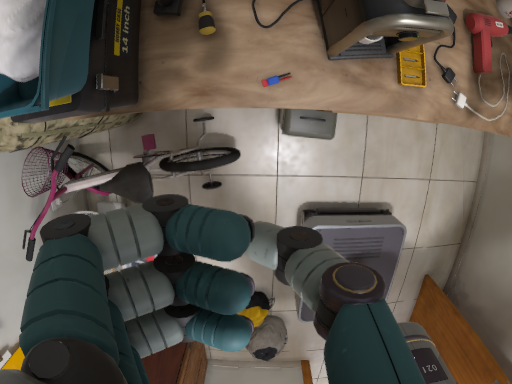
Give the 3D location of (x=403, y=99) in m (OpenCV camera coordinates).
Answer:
(0.354, -0.222, 0.538)

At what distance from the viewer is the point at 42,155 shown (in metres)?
1.031

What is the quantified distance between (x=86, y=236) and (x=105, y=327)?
55mm

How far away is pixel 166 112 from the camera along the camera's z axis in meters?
1.298

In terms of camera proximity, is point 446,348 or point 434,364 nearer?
point 434,364

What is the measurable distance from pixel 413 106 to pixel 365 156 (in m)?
0.840

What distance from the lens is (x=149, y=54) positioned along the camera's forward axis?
0.517 m

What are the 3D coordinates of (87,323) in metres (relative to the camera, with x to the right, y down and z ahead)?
(-0.046, 0.036, 0.055)

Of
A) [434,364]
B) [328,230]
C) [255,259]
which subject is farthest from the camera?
[328,230]

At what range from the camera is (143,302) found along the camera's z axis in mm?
125

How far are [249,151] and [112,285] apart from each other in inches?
49.90

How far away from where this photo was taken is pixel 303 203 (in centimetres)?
144.5

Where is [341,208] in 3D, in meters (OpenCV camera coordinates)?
(0.471, 0.091, 1.401)

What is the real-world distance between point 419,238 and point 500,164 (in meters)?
0.749

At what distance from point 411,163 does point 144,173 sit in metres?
1.393

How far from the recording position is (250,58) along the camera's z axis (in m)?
0.522

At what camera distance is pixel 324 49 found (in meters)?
0.511

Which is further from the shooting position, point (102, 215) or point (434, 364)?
point (434, 364)

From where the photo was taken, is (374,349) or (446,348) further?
(446,348)

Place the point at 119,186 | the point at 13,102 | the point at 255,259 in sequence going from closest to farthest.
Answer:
the point at 255,259 → the point at 13,102 → the point at 119,186

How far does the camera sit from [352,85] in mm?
535

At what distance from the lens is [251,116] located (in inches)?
51.26

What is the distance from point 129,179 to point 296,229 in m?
0.777
